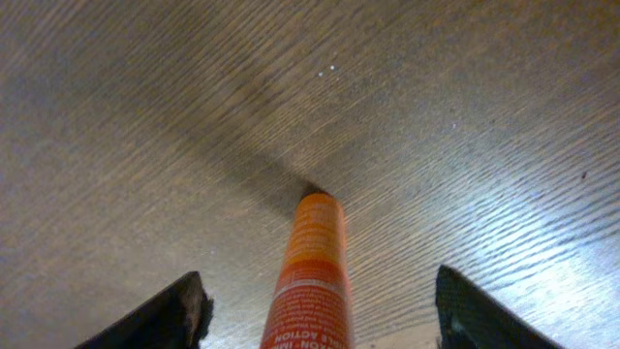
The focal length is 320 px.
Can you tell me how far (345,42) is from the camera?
0.16m

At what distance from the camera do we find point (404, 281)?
0.640 ft

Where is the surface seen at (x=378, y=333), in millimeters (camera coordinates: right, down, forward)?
(47, 106, 207)

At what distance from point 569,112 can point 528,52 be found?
0.04 m

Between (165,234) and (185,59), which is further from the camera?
(165,234)

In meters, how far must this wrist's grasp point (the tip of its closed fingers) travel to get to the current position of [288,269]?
0.02

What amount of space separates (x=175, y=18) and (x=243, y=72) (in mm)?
44

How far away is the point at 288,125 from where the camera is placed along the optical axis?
0.17 meters

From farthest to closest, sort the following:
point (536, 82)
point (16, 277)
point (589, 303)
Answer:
point (16, 277)
point (589, 303)
point (536, 82)

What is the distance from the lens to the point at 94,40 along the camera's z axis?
0.17m

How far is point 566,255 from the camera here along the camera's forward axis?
18.3 centimetres

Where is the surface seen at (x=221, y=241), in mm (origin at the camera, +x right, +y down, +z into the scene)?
(-53, 43, 196)

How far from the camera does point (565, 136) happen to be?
0.541 ft

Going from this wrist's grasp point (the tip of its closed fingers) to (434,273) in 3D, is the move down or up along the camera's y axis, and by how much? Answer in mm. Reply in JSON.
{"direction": "down", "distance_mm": 27}

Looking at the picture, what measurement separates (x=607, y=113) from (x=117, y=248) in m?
0.29

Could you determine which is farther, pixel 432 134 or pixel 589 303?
pixel 589 303

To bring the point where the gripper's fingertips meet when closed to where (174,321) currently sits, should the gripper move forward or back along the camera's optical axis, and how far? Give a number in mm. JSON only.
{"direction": "back", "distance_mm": 18}

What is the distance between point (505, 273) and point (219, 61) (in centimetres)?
20.7

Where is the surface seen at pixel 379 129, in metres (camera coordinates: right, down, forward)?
(0.039, -0.024, 0.170)

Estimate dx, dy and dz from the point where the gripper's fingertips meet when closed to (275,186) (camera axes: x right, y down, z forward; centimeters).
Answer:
(-1.8, -2.7, 8.9)

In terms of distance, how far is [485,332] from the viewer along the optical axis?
68 millimetres

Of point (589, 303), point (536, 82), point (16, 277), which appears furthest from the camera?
point (16, 277)

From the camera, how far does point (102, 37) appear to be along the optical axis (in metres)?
0.17

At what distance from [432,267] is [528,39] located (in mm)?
133

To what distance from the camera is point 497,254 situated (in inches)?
7.32

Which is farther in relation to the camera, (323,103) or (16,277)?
(16,277)

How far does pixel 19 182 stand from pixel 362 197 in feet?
0.69
